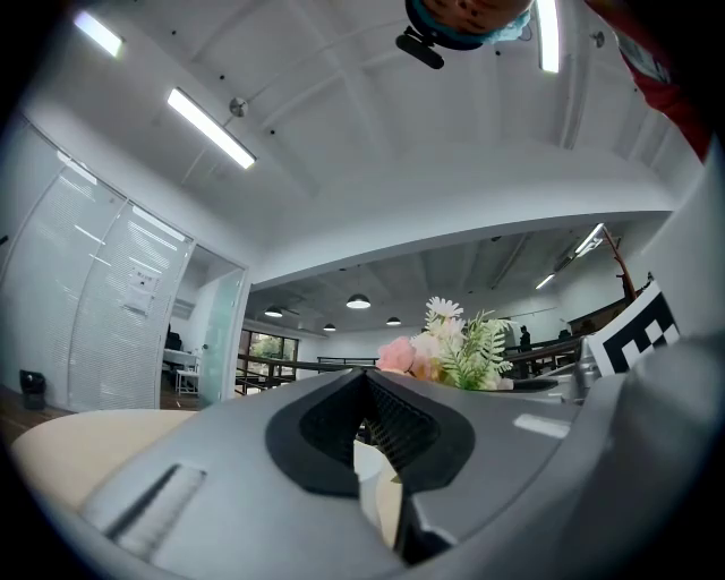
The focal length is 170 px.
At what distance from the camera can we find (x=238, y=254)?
2.479 meters

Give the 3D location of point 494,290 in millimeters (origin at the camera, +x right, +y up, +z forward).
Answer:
(5552, -117, 6099)

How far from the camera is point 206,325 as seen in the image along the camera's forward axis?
259.9 centimetres

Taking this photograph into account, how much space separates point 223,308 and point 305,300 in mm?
4409

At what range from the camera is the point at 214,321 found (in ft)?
8.147

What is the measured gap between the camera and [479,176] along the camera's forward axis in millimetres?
1596

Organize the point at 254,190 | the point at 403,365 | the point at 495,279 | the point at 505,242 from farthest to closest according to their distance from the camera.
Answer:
1. the point at 495,279
2. the point at 505,242
3. the point at 254,190
4. the point at 403,365

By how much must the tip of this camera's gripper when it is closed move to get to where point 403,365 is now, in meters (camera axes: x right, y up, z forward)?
(0.030, -0.017, 0.034)

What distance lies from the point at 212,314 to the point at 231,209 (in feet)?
6.427

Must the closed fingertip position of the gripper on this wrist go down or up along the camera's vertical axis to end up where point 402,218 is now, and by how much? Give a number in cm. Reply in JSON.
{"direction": "up", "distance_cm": 84.8}

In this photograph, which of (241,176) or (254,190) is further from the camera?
(254,190)

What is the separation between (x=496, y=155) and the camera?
1.584 metres

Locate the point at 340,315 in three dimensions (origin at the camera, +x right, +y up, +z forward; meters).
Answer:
(-0.998, -1.309, 7.947)

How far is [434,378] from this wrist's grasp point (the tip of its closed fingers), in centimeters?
9.0

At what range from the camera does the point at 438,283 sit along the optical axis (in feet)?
20.220

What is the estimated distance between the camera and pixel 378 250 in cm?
184.5

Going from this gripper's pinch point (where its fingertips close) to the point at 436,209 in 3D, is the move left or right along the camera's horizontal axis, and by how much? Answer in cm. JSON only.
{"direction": "right", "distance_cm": 81.5}

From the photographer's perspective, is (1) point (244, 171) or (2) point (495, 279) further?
(2) point (495, 279)

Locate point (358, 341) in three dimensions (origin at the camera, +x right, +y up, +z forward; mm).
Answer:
(-134, -2377, 7334)

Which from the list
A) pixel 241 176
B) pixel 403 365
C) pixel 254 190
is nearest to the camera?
pixel 403 365

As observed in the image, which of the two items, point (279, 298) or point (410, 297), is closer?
point (279, 298)

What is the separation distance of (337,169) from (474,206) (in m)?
2.104

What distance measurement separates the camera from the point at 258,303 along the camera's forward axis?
5295 millimetres

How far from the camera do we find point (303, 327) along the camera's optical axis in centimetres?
583.9

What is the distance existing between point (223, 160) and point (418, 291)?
6933mm

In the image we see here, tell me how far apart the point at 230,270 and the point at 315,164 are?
2.353m

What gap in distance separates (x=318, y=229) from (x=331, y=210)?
1.201 ft
